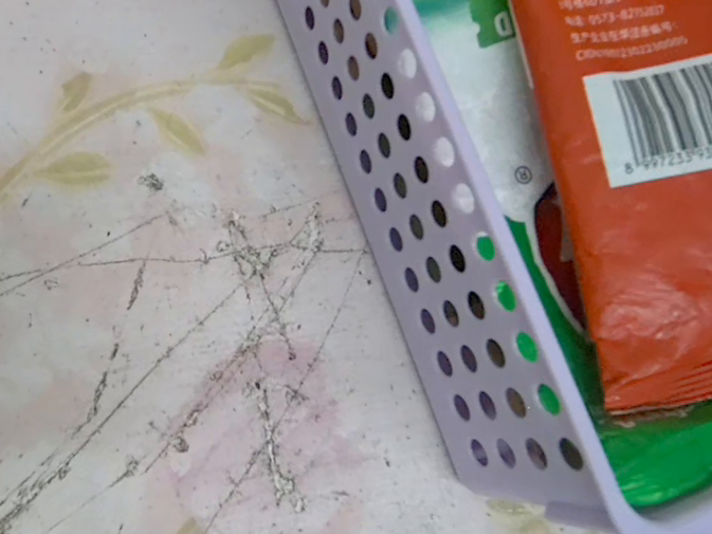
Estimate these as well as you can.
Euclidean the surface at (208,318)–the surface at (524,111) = 12 centimeters
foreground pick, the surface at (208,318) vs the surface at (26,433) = The surface at (26,433)
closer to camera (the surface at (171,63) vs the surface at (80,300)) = The surface at (80,300)
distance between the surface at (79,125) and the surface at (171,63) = 5 centimeters
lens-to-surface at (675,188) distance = 24 centimeters
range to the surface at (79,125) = 25 centimeters
